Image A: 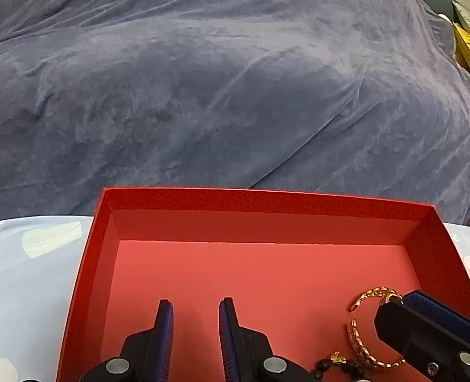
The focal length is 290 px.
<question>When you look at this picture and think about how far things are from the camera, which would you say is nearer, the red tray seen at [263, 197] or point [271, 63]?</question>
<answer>The red tray seen at [263, 197].</answer>
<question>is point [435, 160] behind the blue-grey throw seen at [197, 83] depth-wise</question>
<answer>yes</answer>
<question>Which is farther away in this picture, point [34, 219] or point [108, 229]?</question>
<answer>Farther: point [34, 219]</answer>
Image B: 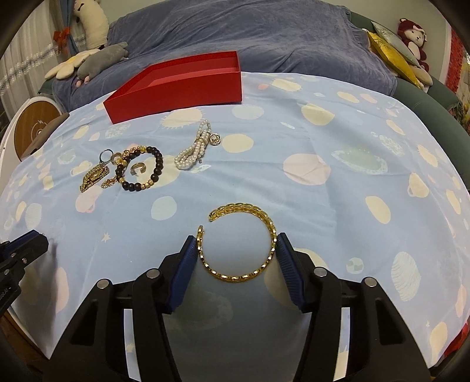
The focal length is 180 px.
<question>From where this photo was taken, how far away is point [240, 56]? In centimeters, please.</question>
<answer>Roughly 66.6 cm.</answer>
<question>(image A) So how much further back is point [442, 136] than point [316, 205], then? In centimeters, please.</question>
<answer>The gap is 50.3 cm.</answer>
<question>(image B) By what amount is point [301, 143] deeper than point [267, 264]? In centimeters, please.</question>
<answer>I'd say 7.8 cm.</answer>
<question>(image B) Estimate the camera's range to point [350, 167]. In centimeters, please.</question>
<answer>It's roughly 16.6 cm from the lens.</answer>
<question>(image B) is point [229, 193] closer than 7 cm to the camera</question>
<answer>no</answer>
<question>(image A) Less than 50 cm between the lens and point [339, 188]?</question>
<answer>no</answer>
